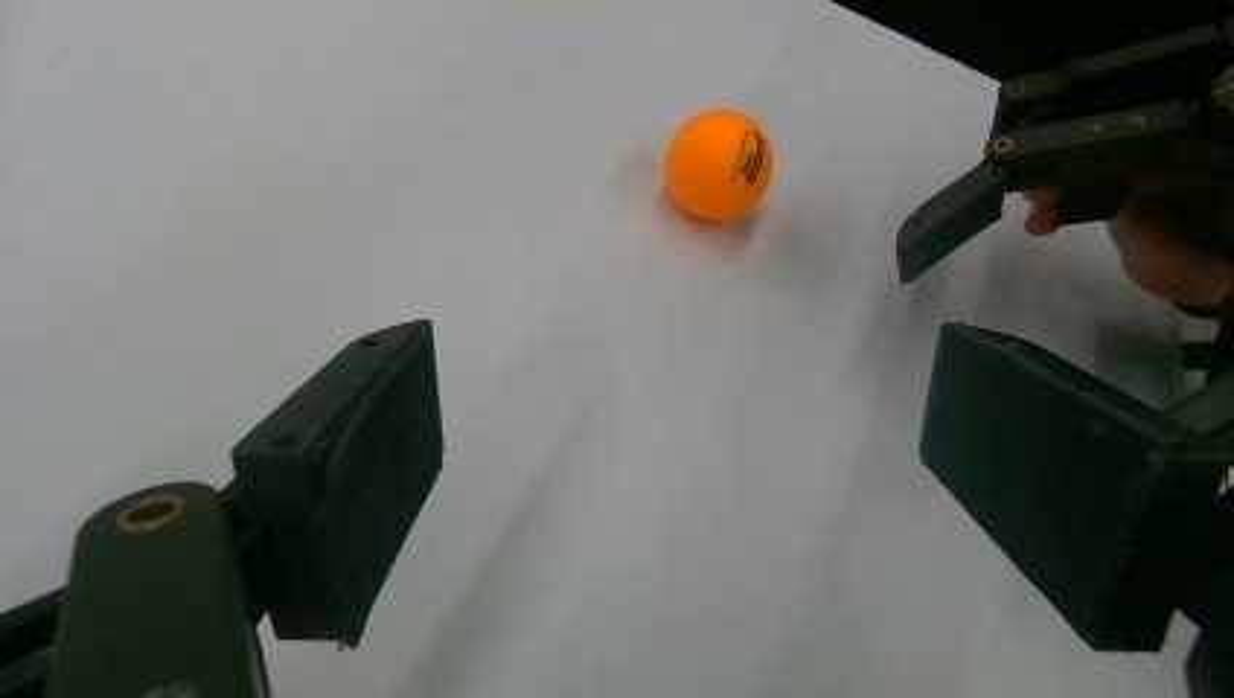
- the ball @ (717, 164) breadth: 3.8 cm.
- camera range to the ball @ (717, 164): 21.8 cm.
